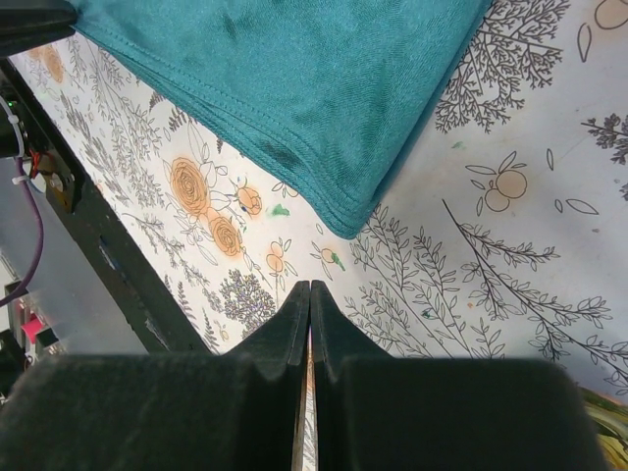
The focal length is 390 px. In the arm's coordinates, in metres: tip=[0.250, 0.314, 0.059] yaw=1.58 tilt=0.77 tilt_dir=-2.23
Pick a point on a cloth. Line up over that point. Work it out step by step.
Cloth: at (319, 87)
Spot straight below the gripper: (368, 250)
Offset right in the image ≈ -0.026 m
Offset up in the image ≈ 0.070 m
Image right, in the arm's axes = (cos(yaw), sin(yaw)) = (cos(1.58), sin(1.58)) = (-0.009, 1.000)
Image up, in the arm's axes = (-sin(yaw), cos(yaw)) = (-1.000, -0.009)
Move = offset right × image right + offset up × image up = -0.026 × (-0.009, 1.000) + 0.070 × (-1.000, -0.009) = (-0.070, -0.027) m
Goal = tip + move = (0.250, 0.314) + (-0.070, -0.027) = (0.180, 0.287) m
Distance to move = √((-0.070)² + (-0.027)²) = 0.075 m
Lined up before moving (within 0.02 m)? 0.075 ≥ 0.02, so no
